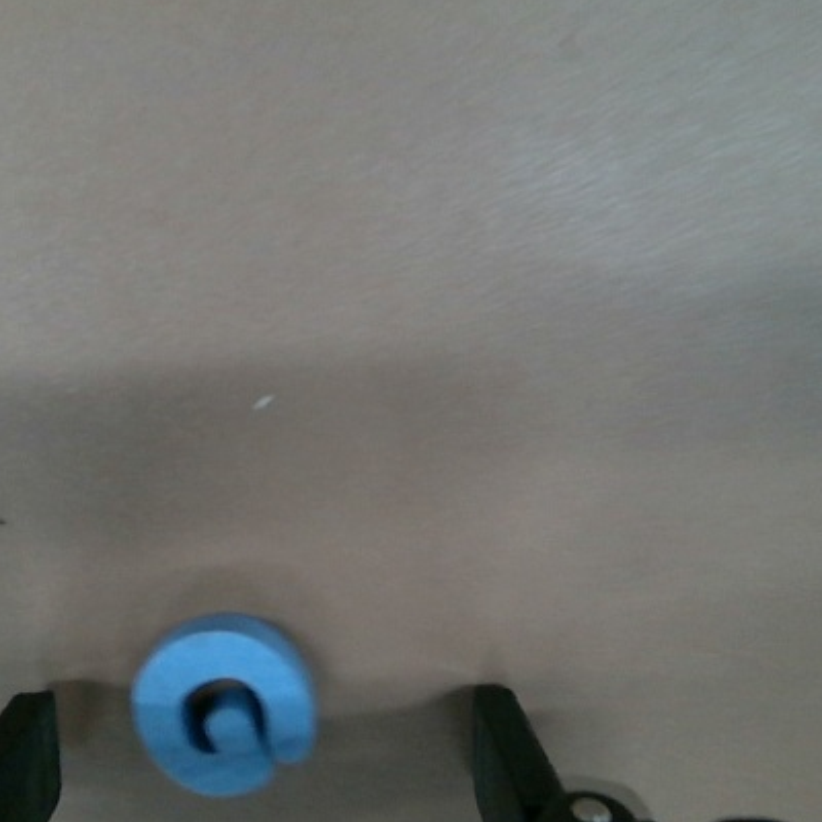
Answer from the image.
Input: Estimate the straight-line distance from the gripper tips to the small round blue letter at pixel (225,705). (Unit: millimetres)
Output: 23 millimetres.
